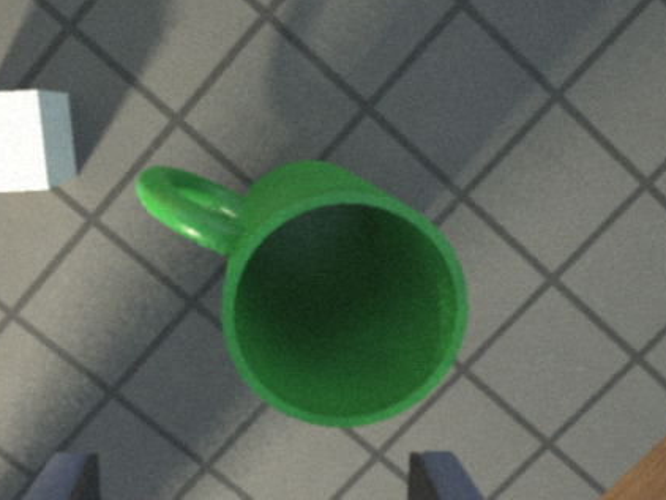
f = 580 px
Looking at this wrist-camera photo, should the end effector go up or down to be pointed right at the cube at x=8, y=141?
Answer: up
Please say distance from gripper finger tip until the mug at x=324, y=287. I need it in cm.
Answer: 14.0 centimeters
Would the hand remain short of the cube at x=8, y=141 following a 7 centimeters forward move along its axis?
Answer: yes
